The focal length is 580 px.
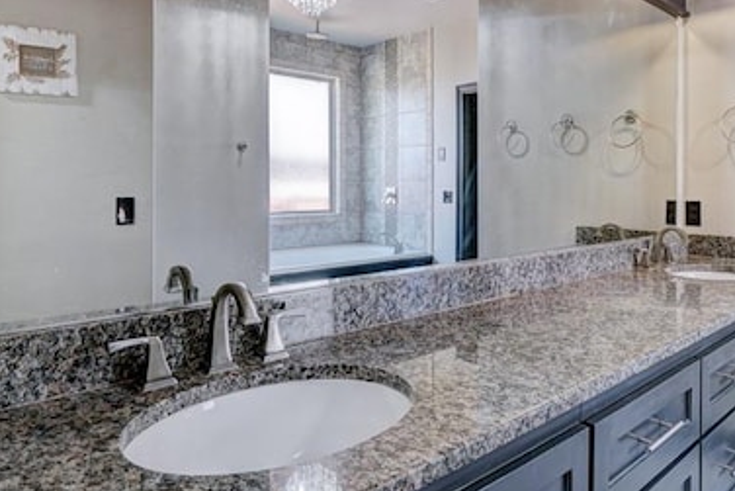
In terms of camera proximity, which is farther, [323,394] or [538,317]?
[538,317]

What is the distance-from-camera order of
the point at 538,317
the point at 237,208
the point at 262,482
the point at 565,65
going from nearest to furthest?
the point at 262,482 → the point at 237,208 → the point at 538,317 → the point at 565,65

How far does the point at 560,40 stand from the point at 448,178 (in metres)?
0.80

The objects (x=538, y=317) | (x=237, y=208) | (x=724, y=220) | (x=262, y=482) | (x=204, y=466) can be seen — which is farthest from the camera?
(x=724, y=220)

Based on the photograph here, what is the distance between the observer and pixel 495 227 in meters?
1.73

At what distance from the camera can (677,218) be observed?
248 centimetres

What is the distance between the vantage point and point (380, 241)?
1.42 m

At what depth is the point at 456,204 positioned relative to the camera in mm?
1622

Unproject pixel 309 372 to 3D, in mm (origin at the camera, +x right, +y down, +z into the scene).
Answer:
(-97, 223, 1073)

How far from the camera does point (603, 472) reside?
3.25 feet

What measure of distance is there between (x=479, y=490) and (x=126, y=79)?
0.86m

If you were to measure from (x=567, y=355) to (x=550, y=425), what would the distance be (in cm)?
24

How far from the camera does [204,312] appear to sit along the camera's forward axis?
1.10 meters

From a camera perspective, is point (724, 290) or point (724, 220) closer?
point (724, 290)

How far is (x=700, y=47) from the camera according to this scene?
235 cm

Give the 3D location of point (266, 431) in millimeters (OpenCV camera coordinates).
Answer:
(-160, 303, 1010)

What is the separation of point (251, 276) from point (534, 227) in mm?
1046

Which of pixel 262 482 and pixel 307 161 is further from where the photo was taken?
pixel 307 161

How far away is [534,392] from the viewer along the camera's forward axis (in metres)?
0.92

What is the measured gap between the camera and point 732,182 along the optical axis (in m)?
2.31

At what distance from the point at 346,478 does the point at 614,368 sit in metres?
0.57

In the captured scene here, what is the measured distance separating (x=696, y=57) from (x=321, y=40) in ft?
6.39

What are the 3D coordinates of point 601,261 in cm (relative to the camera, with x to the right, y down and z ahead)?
(88, 6, 209)
